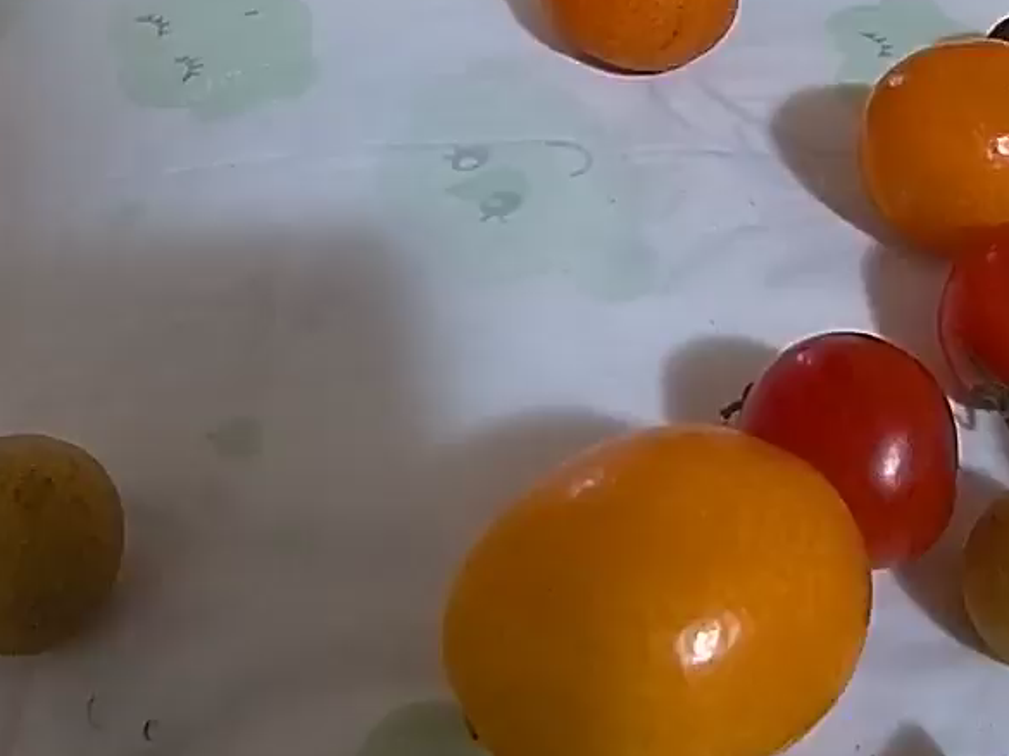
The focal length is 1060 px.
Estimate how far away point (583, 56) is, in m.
0.203
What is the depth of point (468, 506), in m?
0.139
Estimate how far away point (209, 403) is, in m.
0.151
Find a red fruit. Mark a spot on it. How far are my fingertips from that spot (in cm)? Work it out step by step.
Where the fingertips would meet: pixel (507, 755), depth: about 13.1 cm
Red fruit: pixel (861, 409), depth: about 11.7 cm
Forward = object depth - fingertip depth = 11.7 - 13.1 = -1.4 cm
Right of the fingertips: about 4.1 cm
Down from the fingertips: about -4.3 cm
Total distance = sqrt(forward^2 + right^2 + down^2) = sqrt((-1.4)^2 + 4.1^2 + (-4.3)^2) = 6.1 cm
